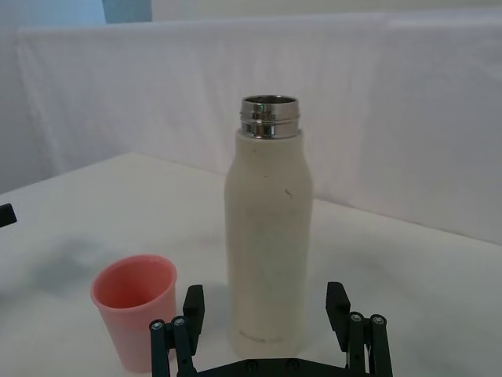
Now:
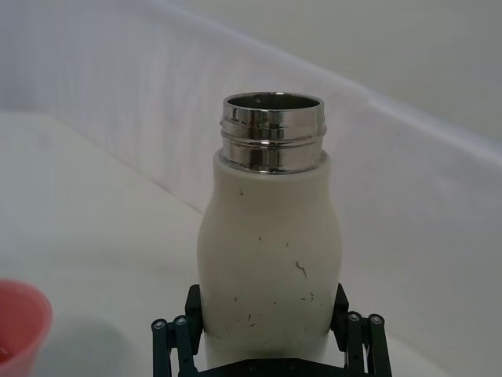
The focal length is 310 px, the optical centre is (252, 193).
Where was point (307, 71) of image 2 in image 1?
[322, 22]
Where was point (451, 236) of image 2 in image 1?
out of view
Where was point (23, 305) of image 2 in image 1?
[156, 270]
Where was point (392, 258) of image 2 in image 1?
[469, 168]
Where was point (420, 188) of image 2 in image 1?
[474, 86]
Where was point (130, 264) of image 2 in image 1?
[226, 241]
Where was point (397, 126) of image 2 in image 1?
[427, 35]
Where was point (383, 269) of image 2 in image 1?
[462, 181]
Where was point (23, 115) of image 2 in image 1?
[115, 159]
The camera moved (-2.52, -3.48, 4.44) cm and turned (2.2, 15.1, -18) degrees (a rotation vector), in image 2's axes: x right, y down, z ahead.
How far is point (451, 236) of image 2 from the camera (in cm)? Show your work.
Match in image 1: out of view, so can't triangulate
Estimated depth ≈ 39.1 cm
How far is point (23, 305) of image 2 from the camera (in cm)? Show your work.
Match in image 1: (156, 270)
Lens distortion: small
With the camera's turn undone = (156, 270) rotated by (-2.2, -15.1, 18) degrees = (30, 242)
Parallax in y = 242 − 305 = -63 px
Pixels from centre = 242 − 193 = 49 px
Depth = (focal length × move down − pixels from centre × move ahead) / parallax = (310 × (-3.48) − 49 × 4.44) / (-63) = (-1078.8 − 217.56) / (-63) = -1296.36 / (-63) = 20.6 cm
